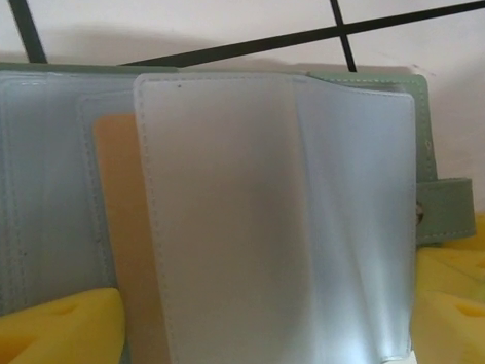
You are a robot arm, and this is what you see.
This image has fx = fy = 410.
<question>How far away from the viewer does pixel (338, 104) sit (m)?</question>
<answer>0.13 m</answer>
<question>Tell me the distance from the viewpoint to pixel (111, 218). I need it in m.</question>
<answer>0.09 m</answer>
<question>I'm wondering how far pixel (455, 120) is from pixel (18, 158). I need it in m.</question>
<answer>0.17 m</answer>
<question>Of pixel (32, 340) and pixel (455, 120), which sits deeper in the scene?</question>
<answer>pixel (455, 120)</answer>
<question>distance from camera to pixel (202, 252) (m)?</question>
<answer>0.10 m</answer>
